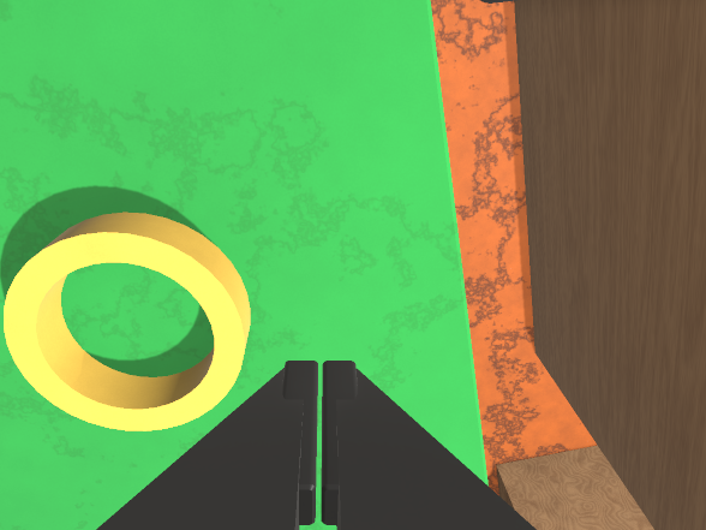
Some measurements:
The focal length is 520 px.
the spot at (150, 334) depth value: 0.254 m
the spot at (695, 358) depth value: 0.688 m
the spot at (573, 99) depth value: 0.865 m
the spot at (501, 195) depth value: 1.195 m
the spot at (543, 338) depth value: 1.296 m
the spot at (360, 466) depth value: 0.074 m
